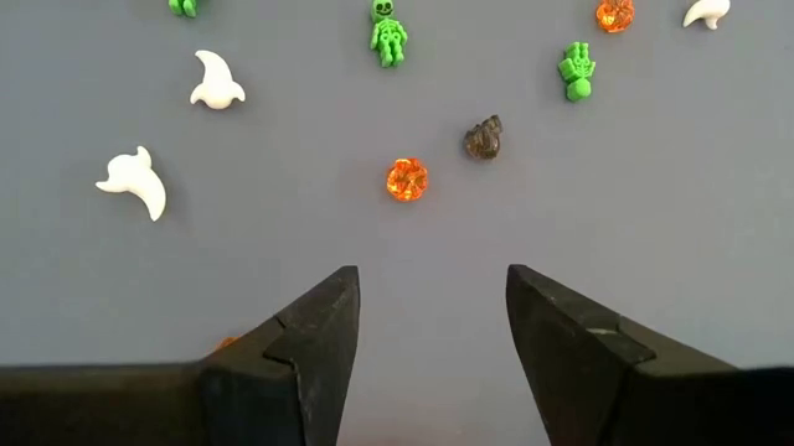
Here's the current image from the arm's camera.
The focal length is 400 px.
Input: If I put my fingers on the right side of the green skeleton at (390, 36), from the camera's view, are they between the green skeleton and the translucent orange pumpkin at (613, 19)?
Output: yes
Input: Compared with the right side of the image, does the left side show less or more of the translucent orange pumpkin?
Output: less
